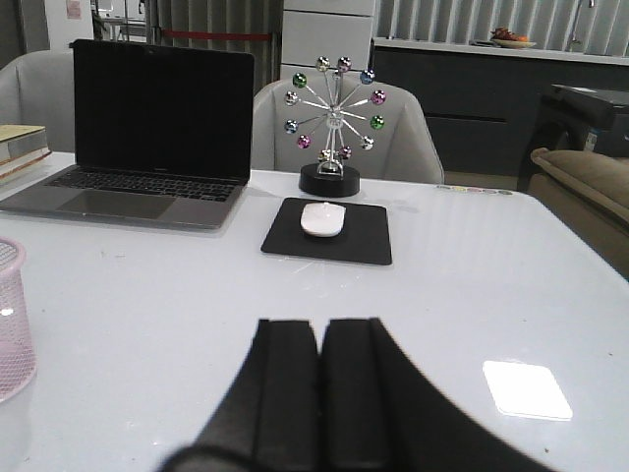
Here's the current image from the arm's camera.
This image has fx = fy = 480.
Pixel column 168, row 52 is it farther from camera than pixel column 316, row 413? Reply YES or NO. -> YES.
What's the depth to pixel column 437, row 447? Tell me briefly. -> Pixel column 437, row 447 sits 73 mm from the camera.
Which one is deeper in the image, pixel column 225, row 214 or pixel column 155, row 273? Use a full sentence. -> In terms of distance to the camera, between pixel column 155, row 273 and pixel column 225, row 214 the larger belongs to pixel column 225, row 214.
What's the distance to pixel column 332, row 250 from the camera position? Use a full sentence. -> Pixel column 332, row 250 lies at roughly 619 mm from the camera.
